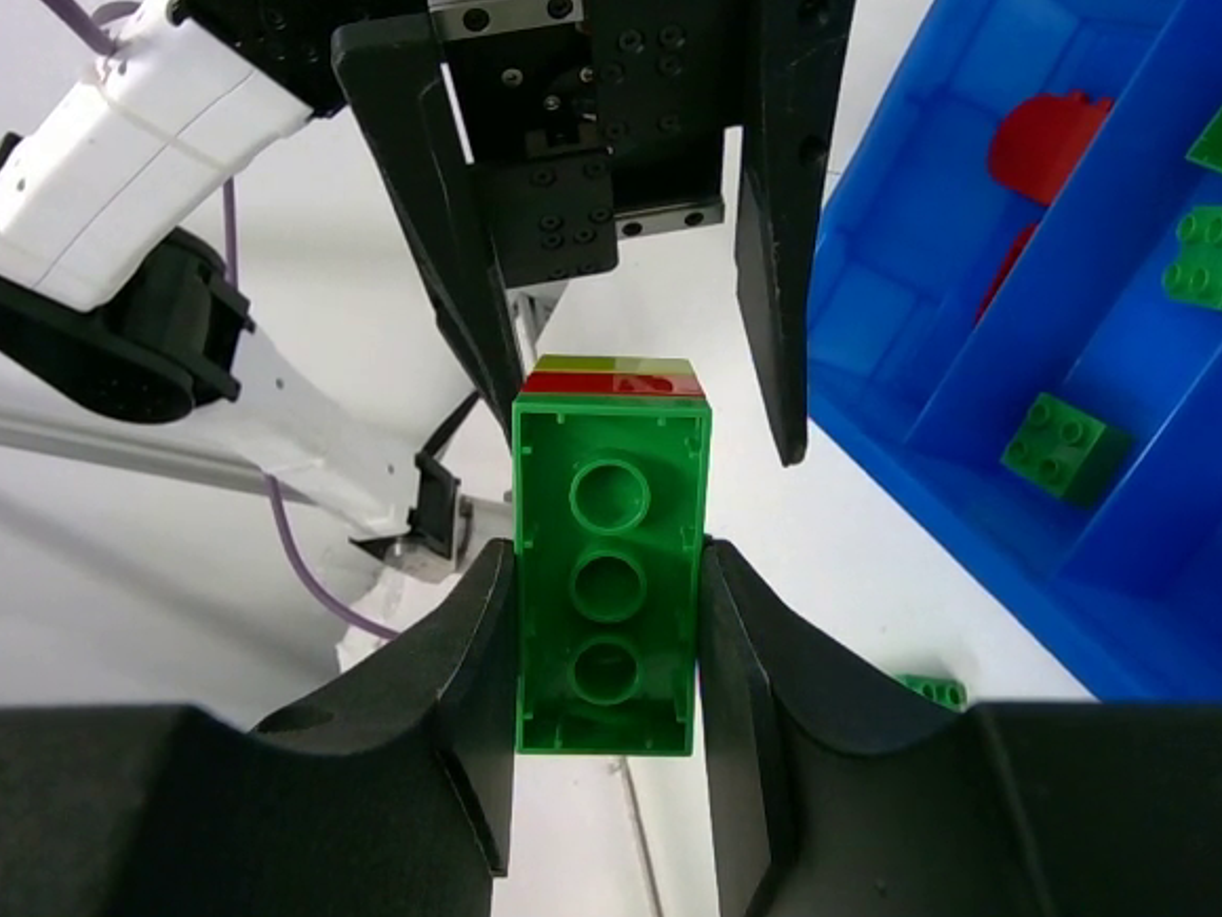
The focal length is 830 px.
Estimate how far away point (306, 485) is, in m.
0.549
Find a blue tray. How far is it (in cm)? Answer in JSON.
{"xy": [1153, 589], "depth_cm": 27.4}
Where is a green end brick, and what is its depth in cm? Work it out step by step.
Location: (1065, 452)
Edge pixels: (1047, 489), (1085, 414)
Apparent span = sqrt((1085 - 1047)**2 + (489 - 414)**2) = 84 px
Actual span ~ 3.0 cm
Depth = focal length * actual span / apparent span = 830 * 3.0 / 84 = 29.6 cm
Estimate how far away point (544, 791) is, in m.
0.073
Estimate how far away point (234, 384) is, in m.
0.454
